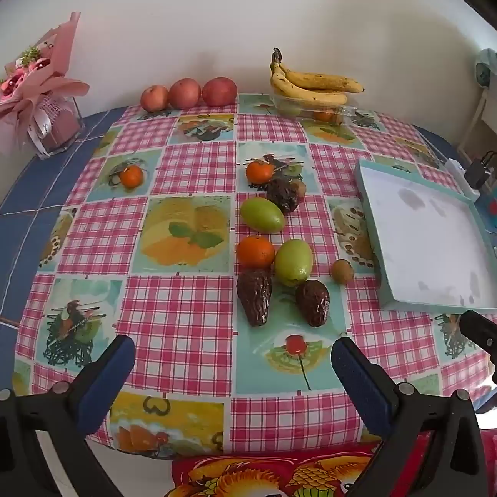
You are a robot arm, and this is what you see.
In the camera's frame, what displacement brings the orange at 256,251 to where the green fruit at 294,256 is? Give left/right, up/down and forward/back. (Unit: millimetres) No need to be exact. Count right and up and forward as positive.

[37, -5, -6]

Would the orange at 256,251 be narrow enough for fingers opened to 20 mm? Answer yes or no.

no

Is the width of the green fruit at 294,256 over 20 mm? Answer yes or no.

yes

